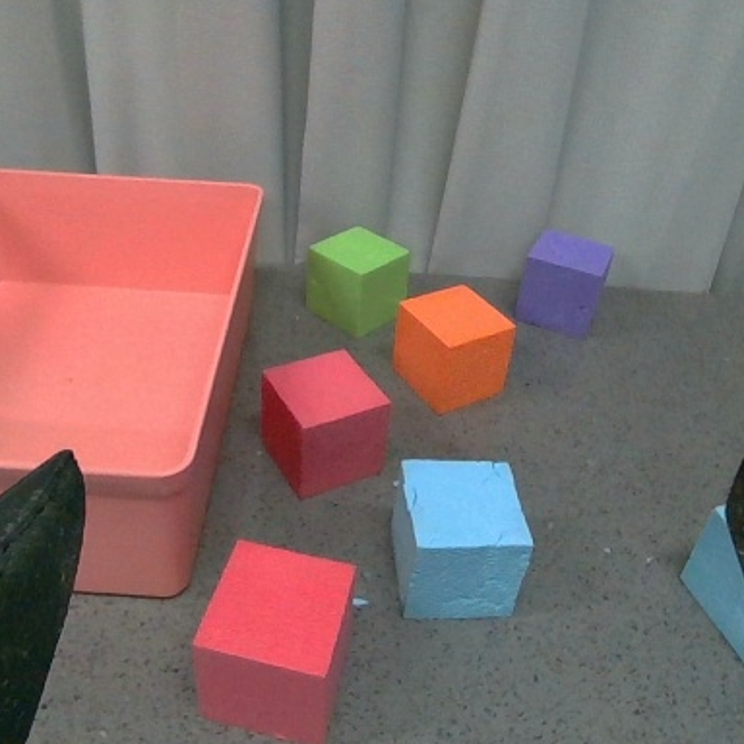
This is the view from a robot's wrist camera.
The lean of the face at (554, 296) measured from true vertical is 1 deg.
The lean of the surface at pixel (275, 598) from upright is 89 deg.
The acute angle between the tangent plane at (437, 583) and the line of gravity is 3 deg.
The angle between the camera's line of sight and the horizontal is 36 deg.
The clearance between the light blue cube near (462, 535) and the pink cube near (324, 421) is 5.1 cm.
